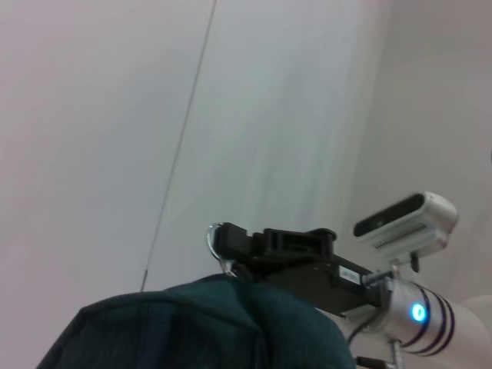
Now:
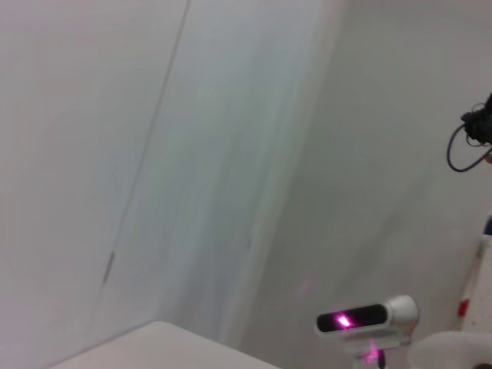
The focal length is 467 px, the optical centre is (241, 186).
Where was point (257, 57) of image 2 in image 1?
[289, 83]
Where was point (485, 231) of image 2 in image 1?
out of view
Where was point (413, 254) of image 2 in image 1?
[488, 292]
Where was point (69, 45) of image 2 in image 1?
[93, 48]
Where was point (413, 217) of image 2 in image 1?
[482, 252]
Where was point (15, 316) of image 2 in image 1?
[49, 313]
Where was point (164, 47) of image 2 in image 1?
[189, 61]
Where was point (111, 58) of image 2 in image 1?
[136, 64]
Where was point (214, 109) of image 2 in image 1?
[247, 130]
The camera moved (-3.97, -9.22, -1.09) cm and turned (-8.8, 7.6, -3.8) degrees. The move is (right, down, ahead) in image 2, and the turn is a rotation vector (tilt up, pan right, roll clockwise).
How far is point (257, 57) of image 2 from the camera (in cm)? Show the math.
Match in image 1: (289, 83)
Lens distortion: small
Without the rotation = (289, 83) rotated by (8.8, -7.6, 3.8) degrees = (237, 7)
Shift in y = 7 - 57 = -50 px
Pixels from centre = 7 - 186 = -179 px
Depth = (focal length * move down - pixels from centre * move ahead) / shift = (467 * (-9.22) - (-179) * (-1.09)) / (-50) = (-4305.74 - 195.11) / (-50) = -4500.85 / (-50) = 90.0 cm
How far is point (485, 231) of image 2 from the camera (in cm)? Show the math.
Match in image 1: out of view, so can't triangulate
Depth ≈ 155.9 cm
